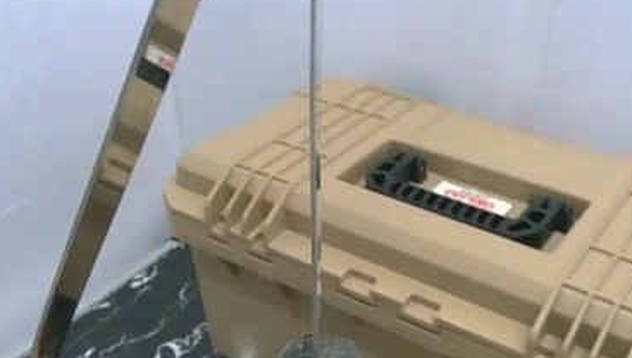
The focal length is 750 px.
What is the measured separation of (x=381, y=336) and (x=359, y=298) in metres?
0.051

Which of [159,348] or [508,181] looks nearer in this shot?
[508,181]

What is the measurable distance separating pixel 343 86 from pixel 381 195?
0.623ft

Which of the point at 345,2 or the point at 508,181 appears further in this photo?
the point at 345,2

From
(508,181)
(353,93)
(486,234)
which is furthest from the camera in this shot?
(353,93)

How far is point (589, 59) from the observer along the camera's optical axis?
0.611 m

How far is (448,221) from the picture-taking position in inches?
19.63

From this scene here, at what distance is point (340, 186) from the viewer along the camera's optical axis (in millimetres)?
541

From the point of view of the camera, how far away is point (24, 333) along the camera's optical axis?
76.8cm

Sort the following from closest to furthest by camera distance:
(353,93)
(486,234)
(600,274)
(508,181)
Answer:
1. (600,274)
2. (486,234)
3. (508,181)
4. (353,93)

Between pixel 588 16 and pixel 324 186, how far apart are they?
25.6 centimetres

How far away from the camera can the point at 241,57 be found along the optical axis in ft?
2.650

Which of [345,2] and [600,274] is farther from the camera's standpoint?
[345,2]

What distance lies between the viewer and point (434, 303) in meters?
0.475

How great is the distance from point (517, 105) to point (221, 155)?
26.5cm

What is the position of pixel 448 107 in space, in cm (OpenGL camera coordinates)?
(12.4, 6.5, -69.9)

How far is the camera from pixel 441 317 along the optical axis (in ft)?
1.520

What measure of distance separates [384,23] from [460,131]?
0.145 metres

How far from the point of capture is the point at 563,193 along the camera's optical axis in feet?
1.743

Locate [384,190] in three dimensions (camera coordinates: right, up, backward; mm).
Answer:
(50, -9, -540)

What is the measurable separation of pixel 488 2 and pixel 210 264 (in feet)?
1.045

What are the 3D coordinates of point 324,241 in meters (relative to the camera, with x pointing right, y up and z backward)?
(0.007, -0.045, -0.526)

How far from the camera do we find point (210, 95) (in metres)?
0.854
